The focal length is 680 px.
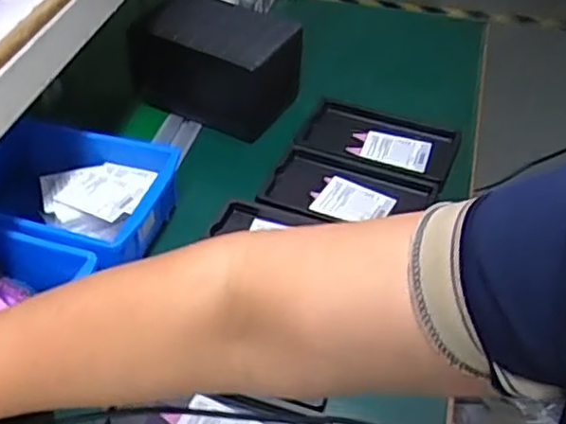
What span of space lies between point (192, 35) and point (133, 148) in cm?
14.6

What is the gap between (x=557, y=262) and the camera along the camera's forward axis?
277 millimetres

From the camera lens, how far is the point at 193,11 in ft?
2.454

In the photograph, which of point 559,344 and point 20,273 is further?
point 20,273

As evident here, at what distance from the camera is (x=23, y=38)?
462mm

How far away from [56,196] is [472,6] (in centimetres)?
211.2

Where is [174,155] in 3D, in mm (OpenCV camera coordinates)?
(-98, -51, 616)

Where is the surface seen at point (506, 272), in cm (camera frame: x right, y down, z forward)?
(9.2, 2.5, 28.4)

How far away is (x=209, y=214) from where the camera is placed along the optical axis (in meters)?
0.698

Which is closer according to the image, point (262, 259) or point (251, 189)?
point (262, 259)

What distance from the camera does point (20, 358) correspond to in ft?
1.214

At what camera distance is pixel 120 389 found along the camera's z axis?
0.372 m

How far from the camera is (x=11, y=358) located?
371mm

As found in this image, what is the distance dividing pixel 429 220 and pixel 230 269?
102mm

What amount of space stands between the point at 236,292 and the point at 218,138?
0.416 metres

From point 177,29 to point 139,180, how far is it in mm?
175

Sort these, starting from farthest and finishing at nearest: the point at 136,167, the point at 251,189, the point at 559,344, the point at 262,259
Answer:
1. the point at 251,189
2. the point at 136,167
3. the point at 262,259
4. the point at 559,344

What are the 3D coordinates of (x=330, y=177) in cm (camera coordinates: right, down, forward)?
(4.8, -3.5, 69.2)

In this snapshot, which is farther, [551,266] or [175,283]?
[175,283]

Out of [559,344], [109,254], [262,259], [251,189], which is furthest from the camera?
[251,189]

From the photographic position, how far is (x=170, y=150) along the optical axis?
2.051ft

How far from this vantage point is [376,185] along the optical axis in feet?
2.257

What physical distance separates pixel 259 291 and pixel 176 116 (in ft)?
1.514
